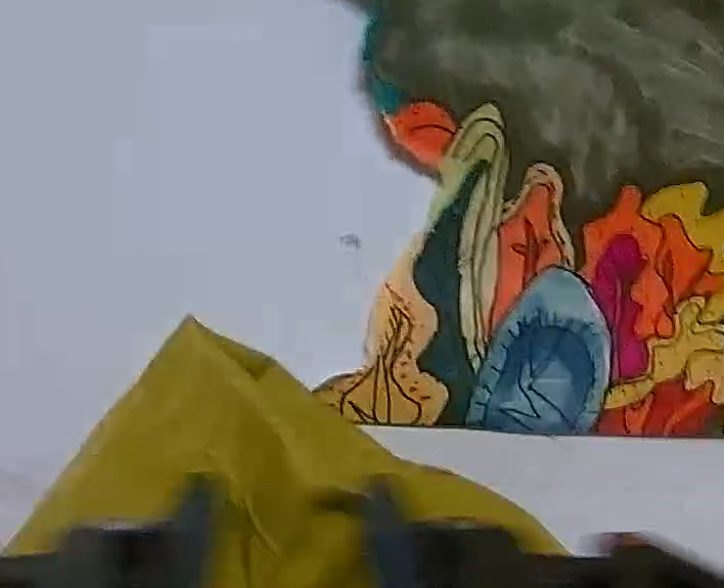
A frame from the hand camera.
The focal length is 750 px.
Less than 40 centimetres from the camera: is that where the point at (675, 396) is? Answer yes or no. Yes
